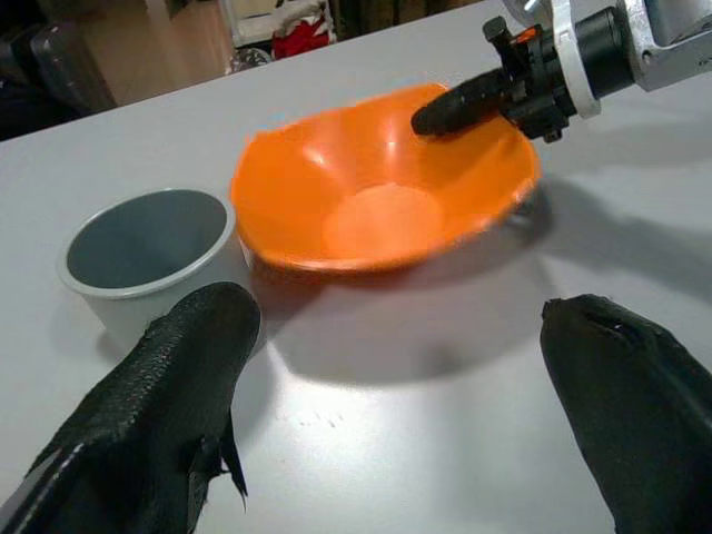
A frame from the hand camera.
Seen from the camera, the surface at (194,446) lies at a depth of 6.9 cm.
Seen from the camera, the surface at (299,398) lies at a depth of 23.9 cm.
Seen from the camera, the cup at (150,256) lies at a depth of 27.1 cm.
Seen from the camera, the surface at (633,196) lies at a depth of 33.1 cm.
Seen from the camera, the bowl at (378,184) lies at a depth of 36.7 cm.
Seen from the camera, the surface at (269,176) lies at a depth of 33.1 cm.
